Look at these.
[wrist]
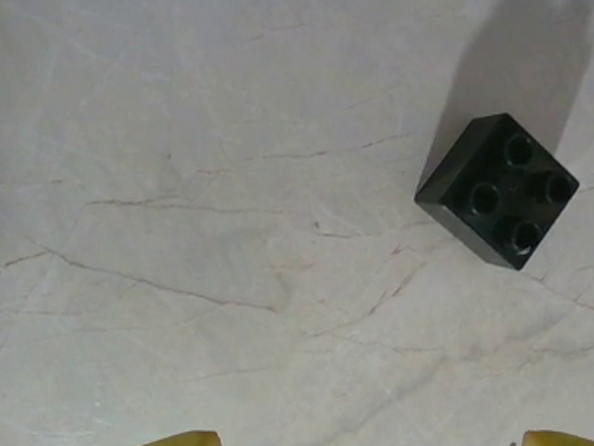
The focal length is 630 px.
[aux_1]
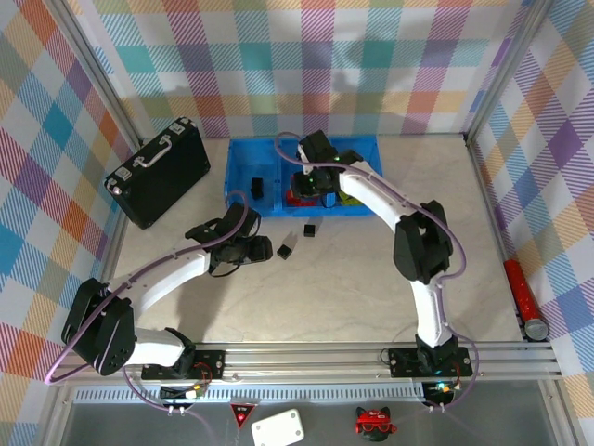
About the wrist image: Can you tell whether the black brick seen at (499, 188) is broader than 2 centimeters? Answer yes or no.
Yes
